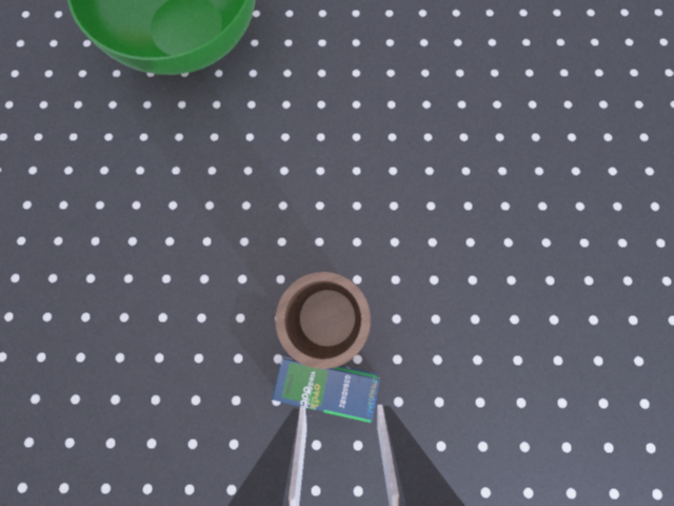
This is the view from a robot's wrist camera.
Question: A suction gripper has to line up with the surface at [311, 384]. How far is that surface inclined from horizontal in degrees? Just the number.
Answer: 0

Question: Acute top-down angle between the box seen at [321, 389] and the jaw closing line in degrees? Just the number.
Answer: 13

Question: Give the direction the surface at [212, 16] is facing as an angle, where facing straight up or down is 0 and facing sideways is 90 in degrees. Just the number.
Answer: 0

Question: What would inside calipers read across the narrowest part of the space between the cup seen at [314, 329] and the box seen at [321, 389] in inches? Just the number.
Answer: 0.2

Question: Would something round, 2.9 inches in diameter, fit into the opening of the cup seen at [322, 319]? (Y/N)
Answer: N.

